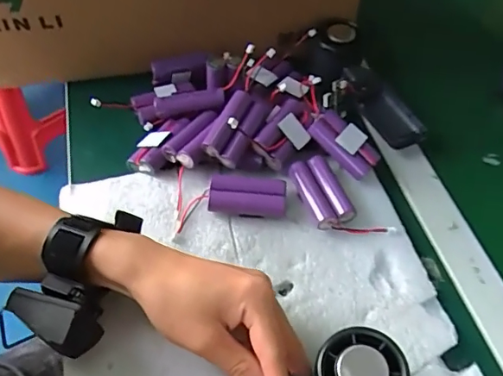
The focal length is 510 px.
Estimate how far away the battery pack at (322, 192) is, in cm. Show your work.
Endpoints: (299, 161), (338, 224)
True size ~ 6.5 cm
Size in the image = sqrt((338 - 299)**2 + (224 - 161)**2) = 74 px
Distance from the camera = focal length * true size / size in the image = 510 * 6.5 / 74 = 44.8 cm
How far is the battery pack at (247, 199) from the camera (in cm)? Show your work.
Endpoints: (208, 193), (285, 199)
True size ~ 6.6 cm
Size in the image = sqrt((285 - 208)**2 + (199 - 193)**2) = 77 px
Distance from the camera = focal length * true size / size in the image = 510 * 6.6 / 77 = 43.7 cm
